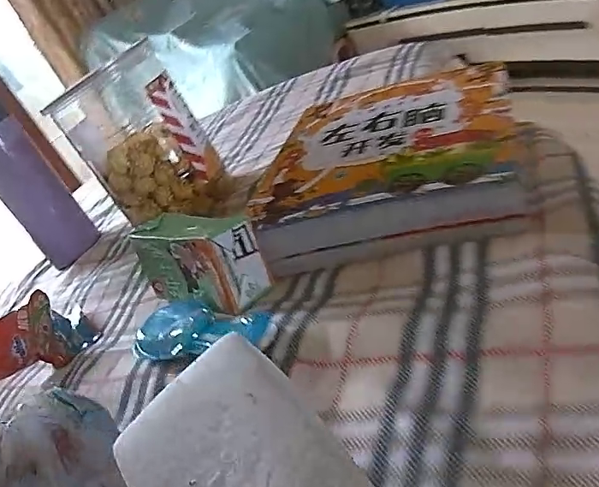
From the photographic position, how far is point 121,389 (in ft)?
0.879

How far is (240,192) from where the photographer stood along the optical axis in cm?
42.0

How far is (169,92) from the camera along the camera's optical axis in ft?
1.269

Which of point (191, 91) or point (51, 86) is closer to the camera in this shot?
point (191, 91)

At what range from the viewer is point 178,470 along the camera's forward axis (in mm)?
106

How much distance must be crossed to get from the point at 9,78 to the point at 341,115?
242.5 centimetres

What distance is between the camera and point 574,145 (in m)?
1.234

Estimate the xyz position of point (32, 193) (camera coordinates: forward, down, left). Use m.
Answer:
(0.472, -0.062, 0.258)

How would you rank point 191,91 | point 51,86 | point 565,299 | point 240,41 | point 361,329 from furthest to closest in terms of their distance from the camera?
point 51,86, point 191,91, point 240,41, point 361,329, point 565,299

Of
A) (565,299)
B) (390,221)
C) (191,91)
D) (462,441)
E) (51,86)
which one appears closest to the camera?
(462,441)

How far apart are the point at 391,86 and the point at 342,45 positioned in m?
1.684

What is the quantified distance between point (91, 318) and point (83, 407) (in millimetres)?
203

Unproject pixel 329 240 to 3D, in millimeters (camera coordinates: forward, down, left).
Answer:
(272, -2, -15)

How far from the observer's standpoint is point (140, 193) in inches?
15.89

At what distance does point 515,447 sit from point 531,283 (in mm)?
74

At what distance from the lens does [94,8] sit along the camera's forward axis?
2.265 m

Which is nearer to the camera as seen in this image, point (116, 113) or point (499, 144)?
point (499, 144)

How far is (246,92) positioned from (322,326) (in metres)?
1.654

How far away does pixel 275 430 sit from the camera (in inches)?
4.17

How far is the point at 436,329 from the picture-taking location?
19.3 cm

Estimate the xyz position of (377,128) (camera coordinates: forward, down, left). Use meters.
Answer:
(0.331, -0.075, -0.049)

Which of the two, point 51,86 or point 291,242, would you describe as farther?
point 51,86

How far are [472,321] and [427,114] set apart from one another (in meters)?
0.173
